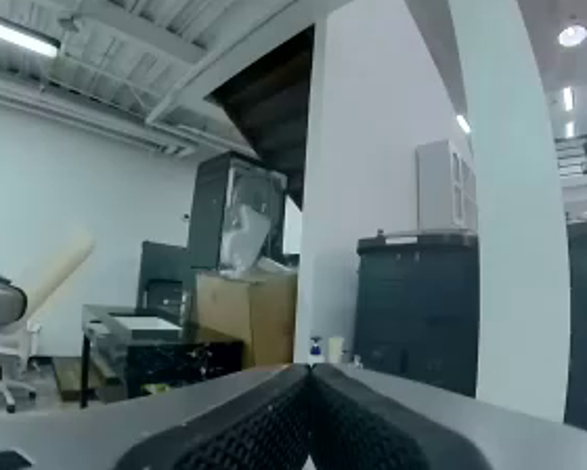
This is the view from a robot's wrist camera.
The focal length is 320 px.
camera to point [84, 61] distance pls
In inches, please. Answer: The camera is 96.9 inches from point [84, 61].
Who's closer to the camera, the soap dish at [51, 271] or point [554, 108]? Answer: The closer one is the soap dish at [51, 271].
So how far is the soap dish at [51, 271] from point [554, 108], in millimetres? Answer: ~6827 millimetres
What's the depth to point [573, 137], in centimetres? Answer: It's 442.6 centimetres away.
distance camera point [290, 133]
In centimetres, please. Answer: Looks like 278.6 centimetres.
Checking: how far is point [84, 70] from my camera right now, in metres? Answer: Around 2.611 metres.
